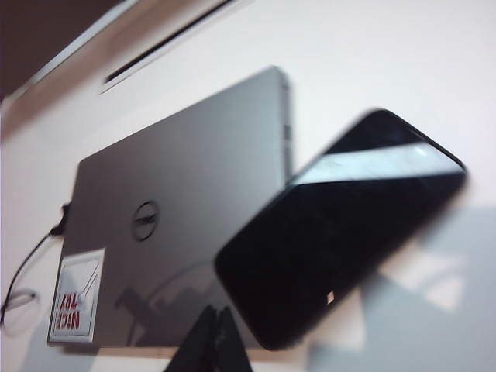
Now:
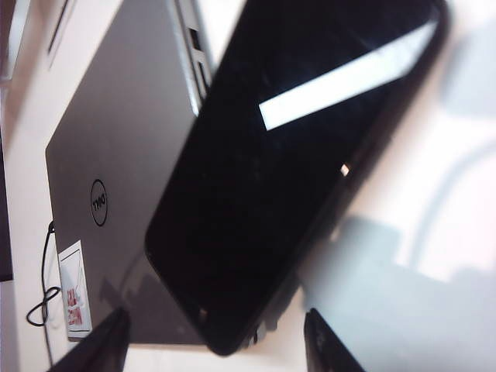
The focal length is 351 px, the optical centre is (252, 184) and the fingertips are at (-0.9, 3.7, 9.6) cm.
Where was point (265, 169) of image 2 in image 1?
[337, 229]
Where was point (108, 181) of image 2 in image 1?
[163, 205]
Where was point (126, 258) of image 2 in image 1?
[164, 273]
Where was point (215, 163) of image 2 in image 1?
[296, 216]
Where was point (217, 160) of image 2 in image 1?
[298, 215]
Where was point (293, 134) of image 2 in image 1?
[363, 212]
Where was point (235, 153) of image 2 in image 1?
[315, 213]
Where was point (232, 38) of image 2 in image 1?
[328, 151]
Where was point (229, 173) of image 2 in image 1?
[307, 225]
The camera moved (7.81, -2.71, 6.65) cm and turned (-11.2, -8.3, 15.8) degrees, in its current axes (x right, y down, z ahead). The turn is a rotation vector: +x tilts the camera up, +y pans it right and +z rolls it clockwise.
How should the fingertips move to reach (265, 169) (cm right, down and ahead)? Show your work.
Same point in image 1: (337, 229)
Lens distortion: small
With the camera's turn undone = (337, 229) rotated by (11.2, 8.3, -15.8) degrees = (393, 128)
Shift in x = 393 - 265 = 128 px
Pixels from centre = 393 - 252 = 141 px
Depth = (focal length × move right - pixels from centre × move ahead) / shift = (351 × 7.81 - 141 × 6.65) / 128 = (2741.31 - 937.65) / 128 = 1803.66 / 128 = 14.1 cm
Right of the camera = (x - centre x) × depth / focal length = (265 - 252) × 14.1 / 351 = 0.5 cm
Down from the camera = (y - centre y) × depth / focal length = (169 - 184) × 14.1 / 351 = -0.6 cm
Offset = (right, down, depth) - fingertips = (0.5, -0.6, 14.1) - (-0.9, 3.7, 9.6) = (1.4, -4.3, 4.5) cm
If I closed now, would that point be between the fingertips? no
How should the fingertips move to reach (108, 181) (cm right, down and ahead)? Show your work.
Same point in image 1: (163, 205)
Lens distortion: small
With the camera's turn undone = (163, 205) rotated by (11.2, 8.3, -15.8) degrees = (214, 153)
Shift in x = 214 - 108 = 106 px
Pixels from centre = 214 - 252 = -38 px
Depth = (focal length × move right - pixels from centre × move ahead) / shift = (351 × 7.81 - (-38) × 6.65) / 106 = (2741.31 - (-252.7)) / 106 = 2994.01 / 106 = 28.2 cm
Right of the camera = (x - centre x) × depth / focal length = (108 - 252) × 28.2 / 351 = -11.6 cm
Down from the camera = (y - centre y) × depth / focal length = (181 - 184) × 28.2 / 351 = -0.2 cm
Offset = (right, down, depth) - fingertips = (-11.6, -0.2, 28.2) - (-0.9, 3.7, 9.6) = (-10.7, -3.9, 18.6) cm
If I closed now, would that point be between the fingertips? no
